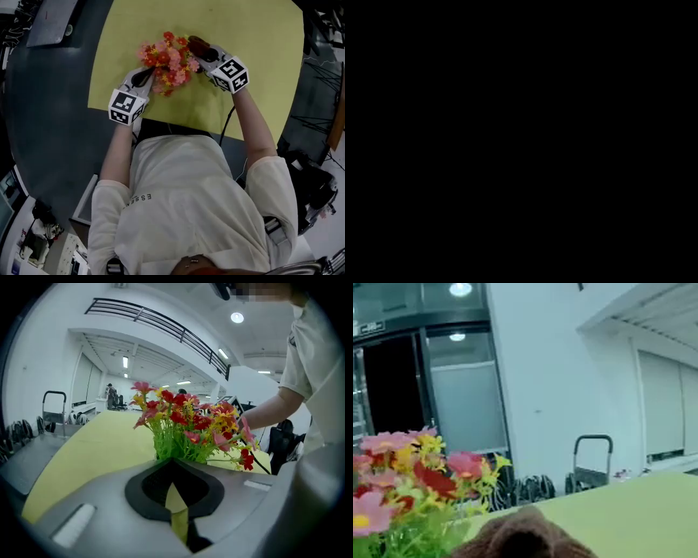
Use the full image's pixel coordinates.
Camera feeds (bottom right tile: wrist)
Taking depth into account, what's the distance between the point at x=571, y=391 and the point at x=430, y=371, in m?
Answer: 1.881 m
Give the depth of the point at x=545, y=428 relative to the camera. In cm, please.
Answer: 265.3 cm
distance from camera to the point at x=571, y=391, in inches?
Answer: 111.6 in
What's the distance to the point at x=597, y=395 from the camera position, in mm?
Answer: 2985 mm
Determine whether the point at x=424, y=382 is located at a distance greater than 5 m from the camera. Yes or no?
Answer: no
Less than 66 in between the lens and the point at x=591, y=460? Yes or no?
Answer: no
